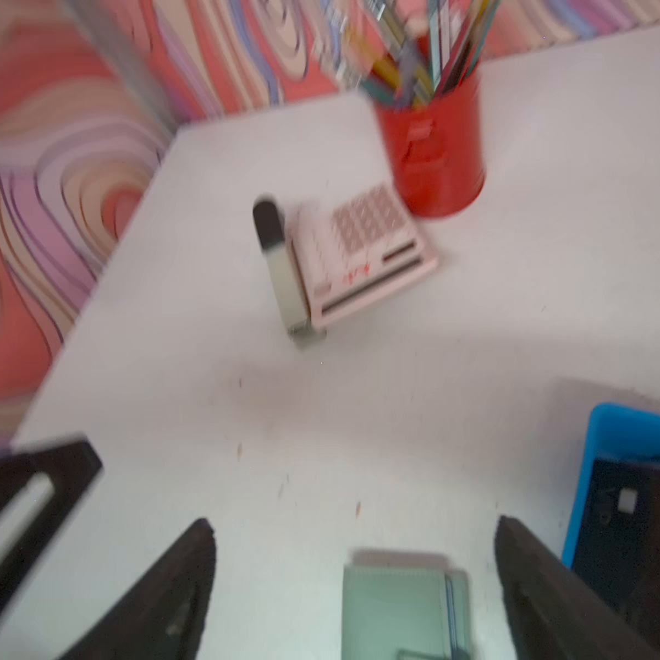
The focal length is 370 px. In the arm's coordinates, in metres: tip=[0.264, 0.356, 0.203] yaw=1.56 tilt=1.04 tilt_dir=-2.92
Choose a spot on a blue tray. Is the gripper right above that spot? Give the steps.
Blue tray: pixel (631, 434)
Where the gripper would land: (448, 550)
Error right in the picture ≈ 0.117 m
Error up in the picture ≈ 0.054 m
Picture right, in the arm's axes = (cos(yaw), sin(yaw)) = (cos(1.56), sin(1.56)) = (0.011, 1.000)
Picture up, in the arm's axes = (-sin(yaw), cos(yaw)) = (-1.000, 0.011)
Move = error right × picture right + error up × picture up = 0.117 × (0.011, 1.000) + 0.054 × (-1.000, 0.011) = (-0.053, 0.118) m
Goal = tip + move = (0.264, 0.356) + (-0.053, 0.118) = (0.211, 0.474) m
Distance to move = √((-0.053)² + 0.118²) = 0.129 m
Lined up (within 0.02 m)? 0.129 ≥ 0.02, so no
